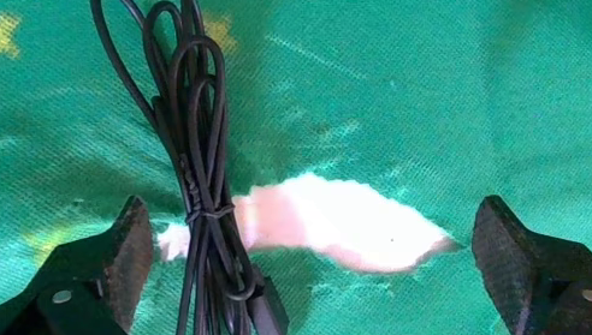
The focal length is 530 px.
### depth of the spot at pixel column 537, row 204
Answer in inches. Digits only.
7.9

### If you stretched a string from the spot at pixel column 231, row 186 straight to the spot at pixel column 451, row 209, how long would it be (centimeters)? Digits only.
8.0

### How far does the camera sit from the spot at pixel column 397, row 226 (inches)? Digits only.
7.4

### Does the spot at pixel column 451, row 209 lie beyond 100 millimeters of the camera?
Yes.

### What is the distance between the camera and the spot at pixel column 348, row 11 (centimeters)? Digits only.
18.2

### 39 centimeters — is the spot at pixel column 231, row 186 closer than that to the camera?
Yes.

